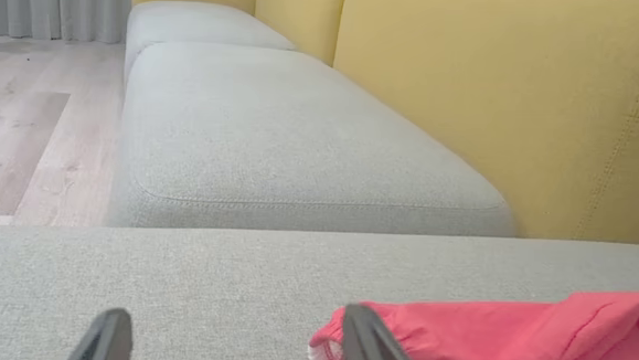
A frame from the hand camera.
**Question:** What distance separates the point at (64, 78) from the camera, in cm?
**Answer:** Its depth is about 257.0 cm.

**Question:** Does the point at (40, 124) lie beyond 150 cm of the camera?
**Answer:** Yes.

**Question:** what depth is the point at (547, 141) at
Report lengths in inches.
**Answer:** Around 33.3 in.

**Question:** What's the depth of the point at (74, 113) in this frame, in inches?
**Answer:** It's about 81.9 in away.

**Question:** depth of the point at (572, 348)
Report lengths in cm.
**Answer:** Depth: 27.4 cm.

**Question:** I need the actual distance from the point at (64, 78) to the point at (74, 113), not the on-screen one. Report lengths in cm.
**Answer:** Around 60.2 cm, point to point.

